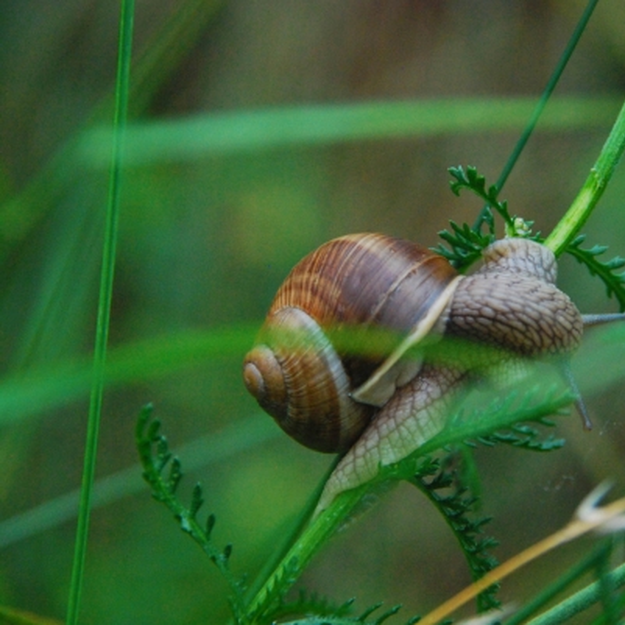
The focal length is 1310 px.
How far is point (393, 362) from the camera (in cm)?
20.9
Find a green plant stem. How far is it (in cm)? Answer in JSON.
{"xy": [614, 141], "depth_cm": 19.2}
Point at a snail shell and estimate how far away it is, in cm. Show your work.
Location: (335, 307)
Opposite edges: (278, 421), (415, 243)
Size in pixels = √((415 − 278)² + (421 − 243)²) = 225 px
True size ≈ 3.6 cm
Distance from the camera = focal length × true size / size in pixels = 1310 × 3.6 / 225 = 21.0 cm
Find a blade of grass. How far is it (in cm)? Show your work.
Location: (328, 125)
Opposite edges: (80, 144), (613, 106)
Size in pixels = √((613 − 80)² + (144 − 106)²) = 534 px
True size ≈ 9.3 cm
Distance from the camera = focal length × true size / size in pixels = 1310 × 9.3 / 534 = 22.8 cm
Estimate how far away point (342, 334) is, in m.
0.216
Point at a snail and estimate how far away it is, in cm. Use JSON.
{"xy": [415, 315], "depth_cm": 21.2}
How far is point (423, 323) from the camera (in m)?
0.212
